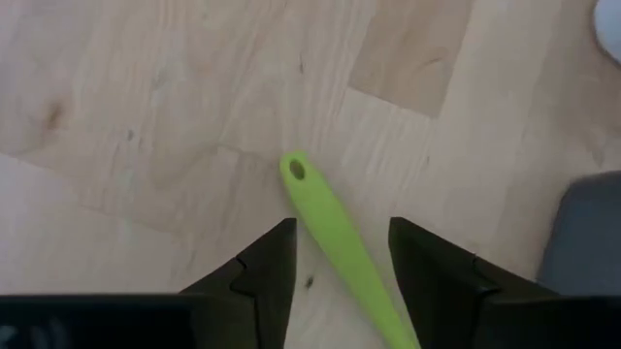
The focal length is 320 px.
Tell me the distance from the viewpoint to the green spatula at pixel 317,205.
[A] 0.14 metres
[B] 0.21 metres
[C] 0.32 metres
A
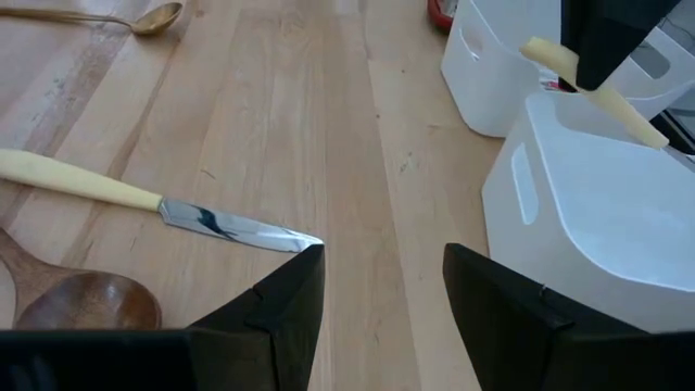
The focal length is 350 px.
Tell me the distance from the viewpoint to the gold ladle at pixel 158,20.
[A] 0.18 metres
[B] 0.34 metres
B
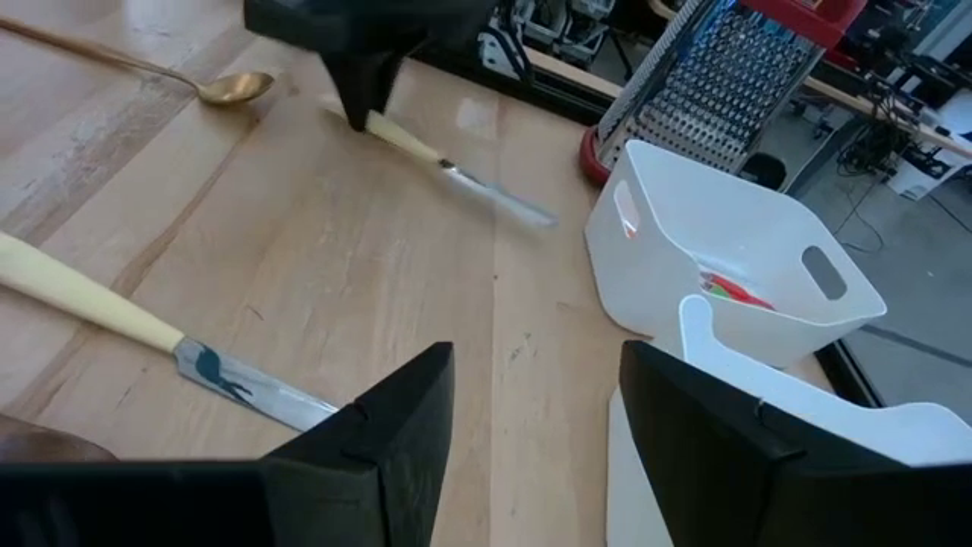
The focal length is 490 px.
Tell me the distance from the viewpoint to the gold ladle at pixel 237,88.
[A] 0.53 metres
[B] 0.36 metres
B
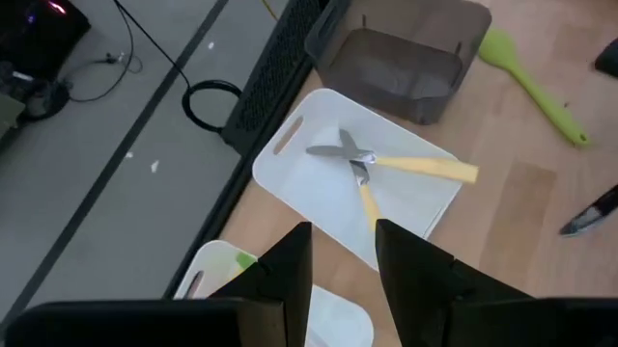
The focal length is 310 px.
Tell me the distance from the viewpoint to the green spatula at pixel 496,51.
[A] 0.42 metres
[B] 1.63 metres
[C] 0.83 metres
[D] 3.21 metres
A
